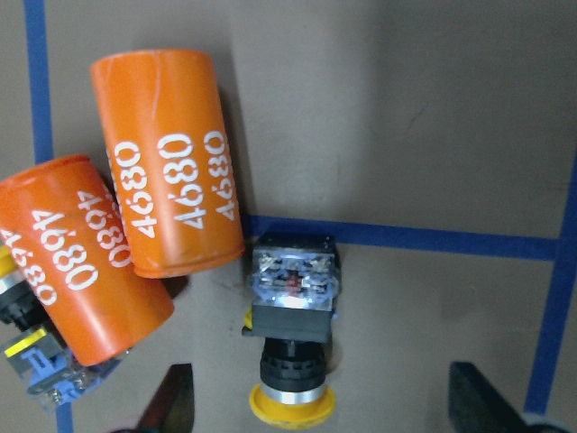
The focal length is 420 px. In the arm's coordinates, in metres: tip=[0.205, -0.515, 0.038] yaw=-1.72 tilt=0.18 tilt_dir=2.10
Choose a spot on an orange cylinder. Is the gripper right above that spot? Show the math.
Orange cylinder: at (60, 225)
Where the gripper would land: (325, 345)
Gap right in the picture ~ -0.100 m
Gap up in the picture ~ 0.055 m
Picture right, in the arm's axes = (cos(yaw), sin(yaw)) = (cos(-1.72), sin(-1.72)) = (-0.149, -0.989)
Picture up, in the arm's axes = (-sin(yaw), cos(yaw)) = (0.989, -0.149)
Move = gap right * picture right + gap up * picture up = -0.100 * (-0.149, -0.989) + 0.055 * (0.989, -0.149) = (0.069, 0.091) m
Goal = tip + move = (0.205, -0.515) + (0.069, 0.091) = (0.274, -0.424) m
Length of the move = sqrt(0.069**2 + 0.091**2) = 0.114 m
Lined up (within 0.02 m)? 0.114 >= 0.02, so no
